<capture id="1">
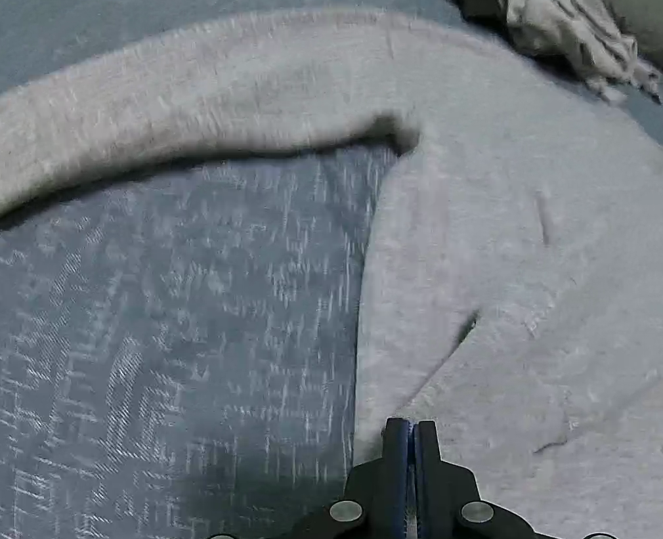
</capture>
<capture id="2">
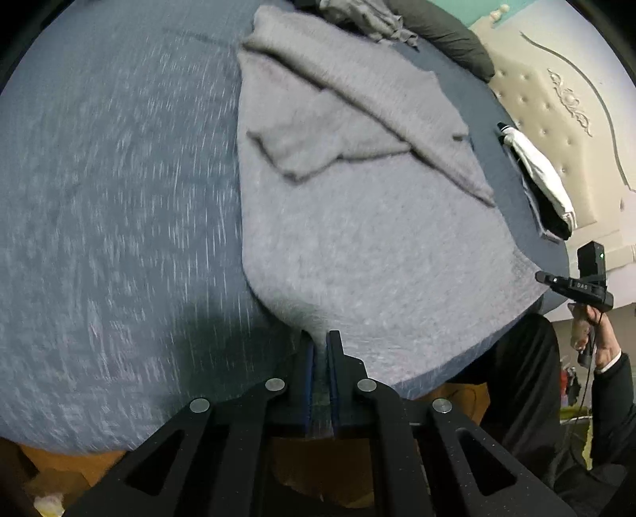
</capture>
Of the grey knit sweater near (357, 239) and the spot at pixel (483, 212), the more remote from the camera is the spot at pixel (483, 212).
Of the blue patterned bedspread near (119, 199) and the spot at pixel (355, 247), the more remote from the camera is the spot at pixel (355, 247).
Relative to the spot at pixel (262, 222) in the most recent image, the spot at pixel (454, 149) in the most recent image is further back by 17 cm.
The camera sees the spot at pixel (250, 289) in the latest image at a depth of 17 cm.
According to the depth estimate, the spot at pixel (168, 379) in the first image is 16 cm from the camera.
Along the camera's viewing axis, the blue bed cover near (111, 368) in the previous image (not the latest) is 15 cm out.
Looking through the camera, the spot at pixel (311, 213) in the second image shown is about 20 cm away.
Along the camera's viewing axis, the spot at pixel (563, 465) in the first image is 16 cm out.
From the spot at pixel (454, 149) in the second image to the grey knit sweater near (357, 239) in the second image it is 31 cm.
